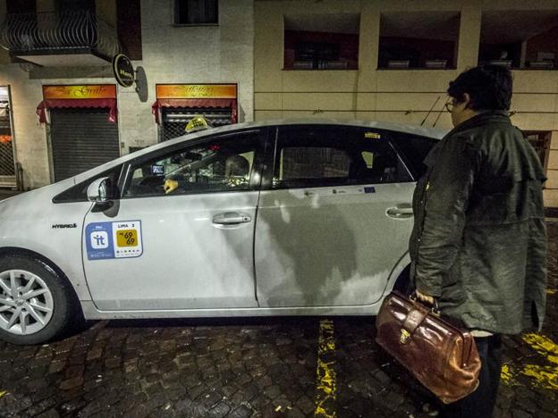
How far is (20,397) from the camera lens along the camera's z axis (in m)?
2.24

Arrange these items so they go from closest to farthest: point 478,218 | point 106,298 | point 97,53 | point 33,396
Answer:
1. point 478,218
2. point 33,396
3. point 106,298
4. point 97,53

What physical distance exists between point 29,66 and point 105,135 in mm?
3042

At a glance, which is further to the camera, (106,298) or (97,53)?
(97,53)

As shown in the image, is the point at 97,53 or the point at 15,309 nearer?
the point at 15,309

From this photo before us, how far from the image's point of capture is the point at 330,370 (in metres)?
2.46

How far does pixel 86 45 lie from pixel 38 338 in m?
9.48

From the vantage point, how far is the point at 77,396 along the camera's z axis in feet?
7.37

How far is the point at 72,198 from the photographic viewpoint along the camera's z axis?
105 inches

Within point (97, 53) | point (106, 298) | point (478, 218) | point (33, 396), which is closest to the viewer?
point (478, 218)

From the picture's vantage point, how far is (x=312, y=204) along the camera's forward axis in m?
2.55

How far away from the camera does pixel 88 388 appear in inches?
90.8

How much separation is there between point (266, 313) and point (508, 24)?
1177 cm

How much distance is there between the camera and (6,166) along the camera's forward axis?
11.7 metres

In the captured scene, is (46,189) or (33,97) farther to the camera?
(33,97)

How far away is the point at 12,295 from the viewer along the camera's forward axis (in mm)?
2689

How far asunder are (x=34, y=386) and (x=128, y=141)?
9.66 m

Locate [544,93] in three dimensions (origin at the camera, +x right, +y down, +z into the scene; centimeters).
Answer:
(693, -303, 946)

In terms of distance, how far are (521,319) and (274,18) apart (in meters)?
10.3

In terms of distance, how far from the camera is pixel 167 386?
2.32 meters

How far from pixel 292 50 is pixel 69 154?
25.3ft

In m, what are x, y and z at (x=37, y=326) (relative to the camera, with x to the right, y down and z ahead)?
(-1.82, 0.88, 2.73)

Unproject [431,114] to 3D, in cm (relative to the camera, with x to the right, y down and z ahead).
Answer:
(422, -261, 1001)
